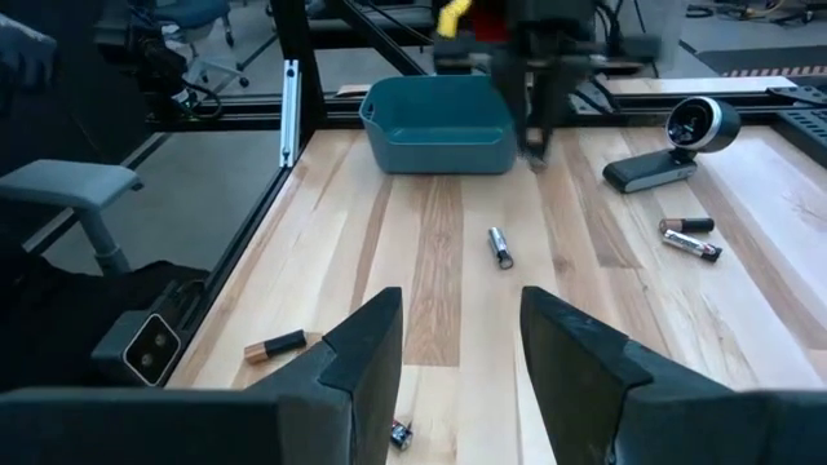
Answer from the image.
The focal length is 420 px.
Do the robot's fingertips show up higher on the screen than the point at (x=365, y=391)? Yes.
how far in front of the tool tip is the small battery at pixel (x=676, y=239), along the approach 29.0 cm or so.
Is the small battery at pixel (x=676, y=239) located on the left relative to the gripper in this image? No
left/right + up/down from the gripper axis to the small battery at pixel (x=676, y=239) Go 24.4 cm to the right and 9.4 cm down.
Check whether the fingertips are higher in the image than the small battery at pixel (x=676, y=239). No.
